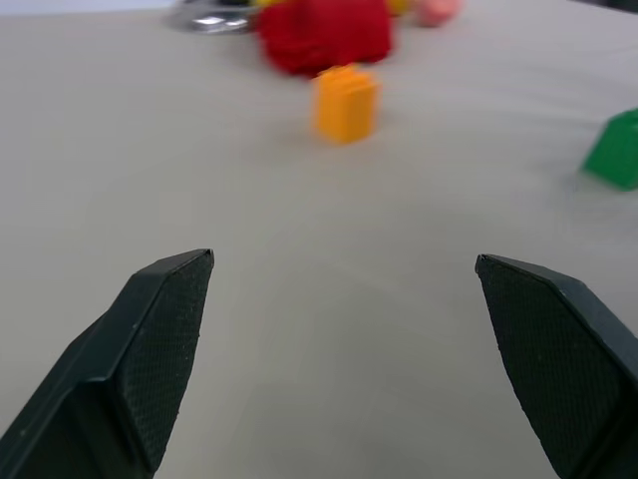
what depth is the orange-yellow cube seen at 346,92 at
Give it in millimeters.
253 millimeters.
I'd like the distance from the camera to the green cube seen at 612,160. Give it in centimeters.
23.7 centimeters.
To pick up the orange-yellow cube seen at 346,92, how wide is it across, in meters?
0.041 meters.
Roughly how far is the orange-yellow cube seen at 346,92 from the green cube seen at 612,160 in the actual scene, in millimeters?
169 millimeters.
